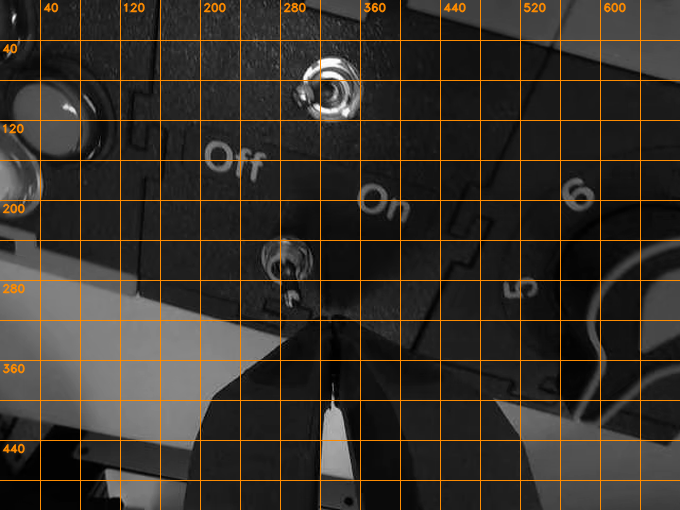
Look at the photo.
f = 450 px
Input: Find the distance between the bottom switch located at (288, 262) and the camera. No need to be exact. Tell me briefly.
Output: Measured from the camera, the bottom switch located at (288, 262) is 14 centimetres away.
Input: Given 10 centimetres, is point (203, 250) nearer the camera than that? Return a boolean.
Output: False
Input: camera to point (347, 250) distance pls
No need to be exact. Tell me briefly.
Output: In camera coordinates, point (347, 250) has a depth of 15 centimetres.
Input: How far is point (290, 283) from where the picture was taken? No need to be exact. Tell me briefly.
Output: The z-distance from the camera to point (290, 283) is 13 centimetres.
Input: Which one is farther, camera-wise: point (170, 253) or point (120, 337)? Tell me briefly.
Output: Of point (170, 253) and point (120, 337), the more remote from the camera is point (120, 337).
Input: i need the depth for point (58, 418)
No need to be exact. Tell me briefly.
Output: Along the camera's viewing axis, point (58, 418) is 32 centimetres out.
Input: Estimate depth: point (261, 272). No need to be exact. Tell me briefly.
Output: Point (261, 272) sits 15 centimetres from the camera.
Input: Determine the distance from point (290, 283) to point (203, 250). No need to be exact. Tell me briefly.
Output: The actual distance between point (290, 283) and point (203, 250) is close to 4 centimetres.
